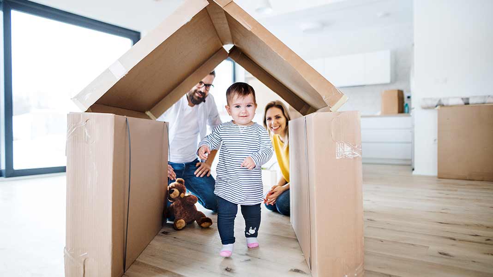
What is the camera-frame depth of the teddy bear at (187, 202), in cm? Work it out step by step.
Edges: (176, 178), (208, 227)
True size across the view ≈ 28.0 cm
Size in the image = √((208 − 176)² + (227 − 178)²) = 59 px
Focal length ≈ 300 px
Depth = focal length × true size / size in the image = 300 × 28.0 / 59 = 142.4 cm
